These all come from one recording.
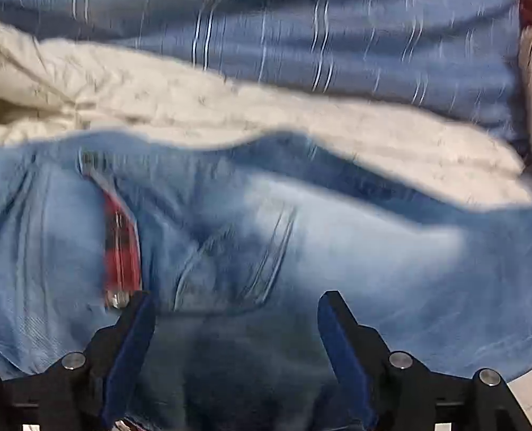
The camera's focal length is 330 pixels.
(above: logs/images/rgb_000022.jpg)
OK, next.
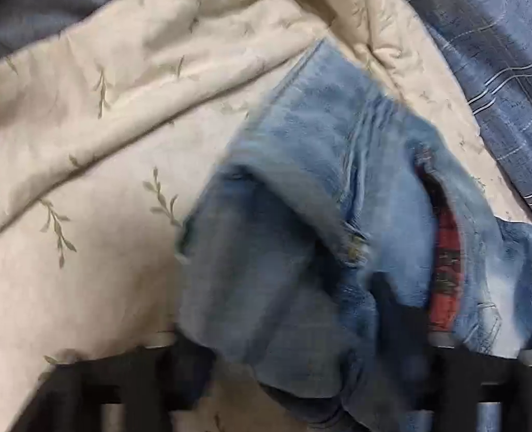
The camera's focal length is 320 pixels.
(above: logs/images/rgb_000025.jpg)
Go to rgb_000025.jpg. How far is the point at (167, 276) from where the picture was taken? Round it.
Approximately 5 inches.

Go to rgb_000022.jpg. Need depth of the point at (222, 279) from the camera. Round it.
Approximately 7 inches.

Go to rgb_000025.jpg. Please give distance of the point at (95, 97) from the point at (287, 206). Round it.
Approximately 4 inches.

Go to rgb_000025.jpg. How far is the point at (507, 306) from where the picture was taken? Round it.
Approximately 8 inches.

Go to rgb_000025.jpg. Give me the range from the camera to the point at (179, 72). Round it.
Approximately 6 inches.

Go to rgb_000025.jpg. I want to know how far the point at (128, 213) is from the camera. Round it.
Approximately 5 inches.

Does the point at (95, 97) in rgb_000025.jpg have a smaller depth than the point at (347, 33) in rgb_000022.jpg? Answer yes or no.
Yes.

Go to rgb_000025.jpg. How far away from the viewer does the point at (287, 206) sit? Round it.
Approximately 3 inches.

